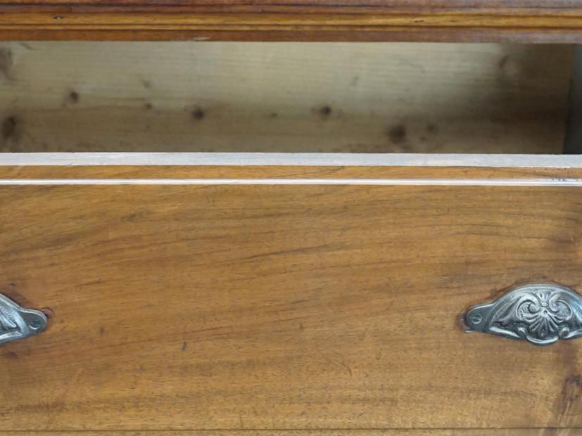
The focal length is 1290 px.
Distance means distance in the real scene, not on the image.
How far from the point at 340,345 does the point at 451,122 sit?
0.44 m

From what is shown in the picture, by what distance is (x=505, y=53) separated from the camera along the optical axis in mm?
1122

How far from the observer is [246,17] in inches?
32.3

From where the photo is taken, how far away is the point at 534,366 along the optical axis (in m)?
0.76

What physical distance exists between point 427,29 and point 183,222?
9.1 inches

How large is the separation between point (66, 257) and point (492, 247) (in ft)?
0.78

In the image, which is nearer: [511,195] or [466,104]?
[511,195]

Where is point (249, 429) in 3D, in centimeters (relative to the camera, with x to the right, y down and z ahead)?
(-2, 13, 77)

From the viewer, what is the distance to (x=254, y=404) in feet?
2.50

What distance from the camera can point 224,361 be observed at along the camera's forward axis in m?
0.75

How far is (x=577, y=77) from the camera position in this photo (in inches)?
43.6

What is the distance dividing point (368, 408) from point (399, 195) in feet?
0.45

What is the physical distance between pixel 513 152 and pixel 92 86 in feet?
1.24

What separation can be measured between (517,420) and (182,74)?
46 centimetres

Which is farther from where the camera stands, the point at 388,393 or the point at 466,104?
the point at 466,104

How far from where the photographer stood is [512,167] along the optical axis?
0.71m

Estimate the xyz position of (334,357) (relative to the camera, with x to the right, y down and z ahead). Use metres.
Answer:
(0.03, 0.08, 0.75)

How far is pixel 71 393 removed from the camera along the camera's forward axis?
75 centimetres

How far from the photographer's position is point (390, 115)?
1.13m

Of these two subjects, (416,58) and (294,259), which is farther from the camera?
(416,58)

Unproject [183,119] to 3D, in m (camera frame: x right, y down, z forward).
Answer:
(-0.09, -0.08, 1.10)
